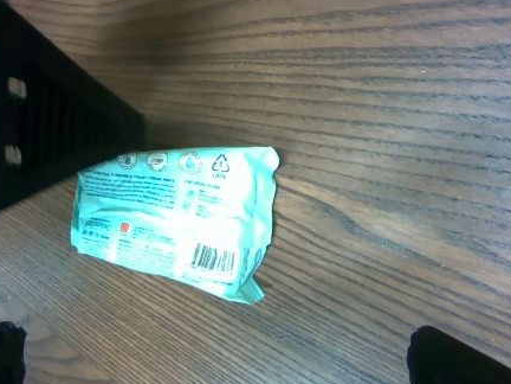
(1) Lateral offset direction of the green packet seen at 173,215 relative to the TCP: left or right?
(A) right (B) left
Solution: (B)
(2) Determine the axial distance between the fingertips and the green packet seen at 173,215.
(A) 4.7 inches (B) 2.2 inches
Solution: (A)
(3) how much left or right till im lined up with the barcode label seen at 214,260
Report lengths in inches.
Solution: 0.3 inches left
